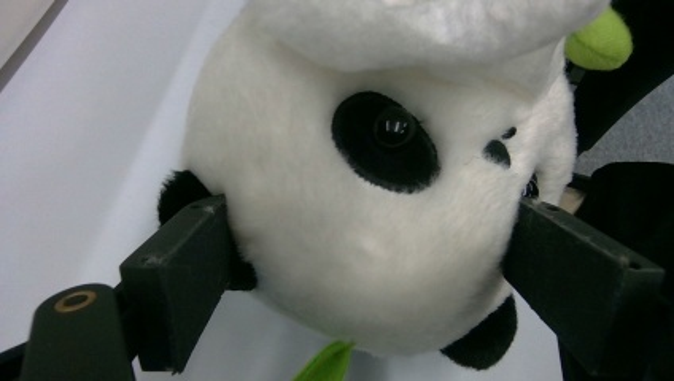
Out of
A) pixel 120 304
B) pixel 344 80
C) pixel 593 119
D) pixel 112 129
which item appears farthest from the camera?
pixel 593 119

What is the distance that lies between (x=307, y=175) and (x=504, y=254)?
5.6 centimetres

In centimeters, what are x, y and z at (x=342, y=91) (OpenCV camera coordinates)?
(0.1, -2.6, 9.2)

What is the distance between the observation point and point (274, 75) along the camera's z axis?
0.300 ft

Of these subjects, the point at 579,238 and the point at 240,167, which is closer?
the point at 579,238

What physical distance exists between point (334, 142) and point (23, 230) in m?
0.167

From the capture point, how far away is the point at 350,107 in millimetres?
93

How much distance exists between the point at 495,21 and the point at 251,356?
15.2 centimetres

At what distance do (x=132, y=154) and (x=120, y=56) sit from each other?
71 millimetres

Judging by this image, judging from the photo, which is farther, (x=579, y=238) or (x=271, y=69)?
(x=271, y=69)

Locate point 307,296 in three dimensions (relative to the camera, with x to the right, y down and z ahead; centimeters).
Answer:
(-0.9, 3.1, 10.2)

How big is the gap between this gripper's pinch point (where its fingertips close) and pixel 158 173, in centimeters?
12.6

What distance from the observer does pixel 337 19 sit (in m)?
0.077

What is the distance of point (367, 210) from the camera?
0.306 ft

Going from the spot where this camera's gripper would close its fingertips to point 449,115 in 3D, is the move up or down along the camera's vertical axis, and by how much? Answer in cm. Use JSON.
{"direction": "up", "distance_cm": 2.7}

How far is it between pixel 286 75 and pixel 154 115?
0.456 ft

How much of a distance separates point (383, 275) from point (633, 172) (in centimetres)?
38.1

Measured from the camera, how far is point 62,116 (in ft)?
0.620

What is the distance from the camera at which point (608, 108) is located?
1.292 feet

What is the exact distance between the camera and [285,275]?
0.103m

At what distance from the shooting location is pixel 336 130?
0.306ft

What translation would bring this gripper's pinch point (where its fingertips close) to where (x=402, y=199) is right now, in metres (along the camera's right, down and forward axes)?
(0.008, -0.005, -0.020)

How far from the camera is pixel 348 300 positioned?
9.7 cm

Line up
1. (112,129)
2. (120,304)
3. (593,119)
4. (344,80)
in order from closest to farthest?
(120,304) → (344,80) → (112,129) → (593,119)

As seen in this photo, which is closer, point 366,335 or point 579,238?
point 579,238

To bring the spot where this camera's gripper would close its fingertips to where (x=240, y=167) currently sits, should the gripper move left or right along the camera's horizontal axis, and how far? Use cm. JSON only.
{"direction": "left", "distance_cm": 3.7}

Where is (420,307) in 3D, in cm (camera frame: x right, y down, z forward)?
(2.3, 3.2, 9.6)
